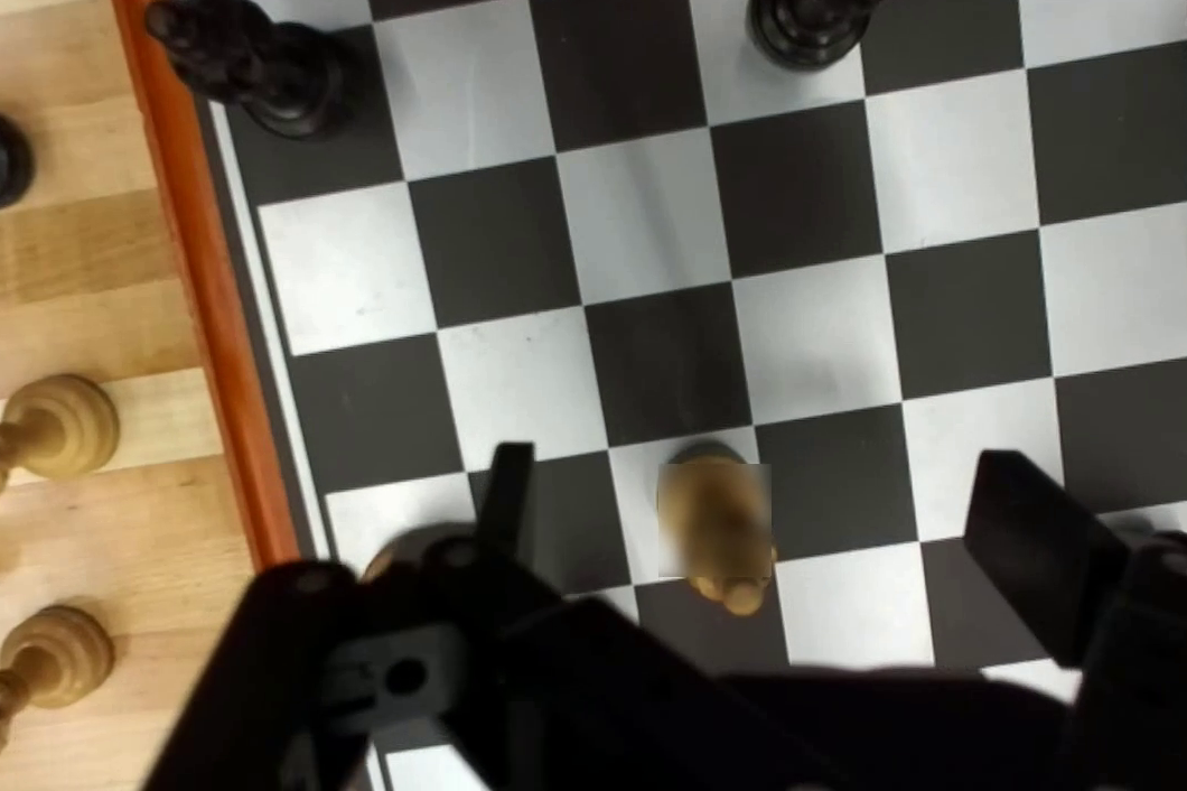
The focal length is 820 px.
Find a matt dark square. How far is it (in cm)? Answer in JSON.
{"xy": [1111, 103], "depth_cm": 20.6}
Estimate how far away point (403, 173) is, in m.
0.214
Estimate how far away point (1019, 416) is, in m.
0.221
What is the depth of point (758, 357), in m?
0.220
